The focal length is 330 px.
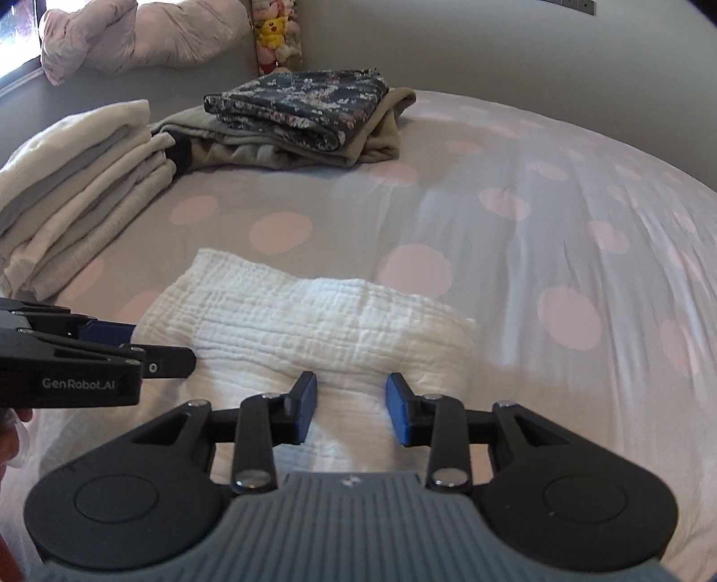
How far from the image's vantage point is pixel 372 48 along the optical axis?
4.870 ft

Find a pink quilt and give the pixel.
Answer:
[134,35]

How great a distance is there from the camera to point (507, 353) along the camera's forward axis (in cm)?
23.7

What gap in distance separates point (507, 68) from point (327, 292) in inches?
70.30

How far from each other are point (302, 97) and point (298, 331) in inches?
17.69

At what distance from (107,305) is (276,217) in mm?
220

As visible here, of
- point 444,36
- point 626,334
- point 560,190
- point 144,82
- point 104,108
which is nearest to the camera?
point 626,334

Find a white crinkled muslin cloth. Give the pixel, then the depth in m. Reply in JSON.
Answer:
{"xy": [313, 323], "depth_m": 0.165}

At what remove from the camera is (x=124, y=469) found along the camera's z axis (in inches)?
1.96

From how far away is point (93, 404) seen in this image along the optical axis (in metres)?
0.101

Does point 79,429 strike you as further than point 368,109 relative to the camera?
No

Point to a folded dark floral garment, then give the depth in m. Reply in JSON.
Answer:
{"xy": [300, 103], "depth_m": 0.430}

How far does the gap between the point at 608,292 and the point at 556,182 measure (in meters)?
0.250

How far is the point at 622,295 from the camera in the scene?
0.270 meters

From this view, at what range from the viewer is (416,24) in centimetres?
128.7

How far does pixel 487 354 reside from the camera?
23.8 cm

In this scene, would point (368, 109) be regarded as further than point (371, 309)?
Yes

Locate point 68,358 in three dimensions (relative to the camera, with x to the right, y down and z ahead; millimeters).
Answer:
(-111, 22, 94)

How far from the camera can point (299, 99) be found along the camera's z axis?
0.447m

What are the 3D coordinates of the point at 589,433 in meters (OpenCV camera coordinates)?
(0.170, 0.094, 0.184)
